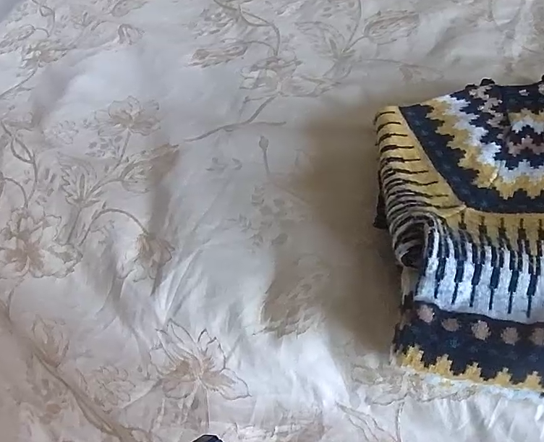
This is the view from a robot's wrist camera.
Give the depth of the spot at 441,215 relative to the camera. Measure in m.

0.310 m

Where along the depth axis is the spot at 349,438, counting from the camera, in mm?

312 mm

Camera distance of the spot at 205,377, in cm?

35.3 cm

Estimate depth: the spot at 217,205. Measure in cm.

42.5 cm

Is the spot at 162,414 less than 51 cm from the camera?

yes

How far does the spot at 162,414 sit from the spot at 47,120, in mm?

340 mm

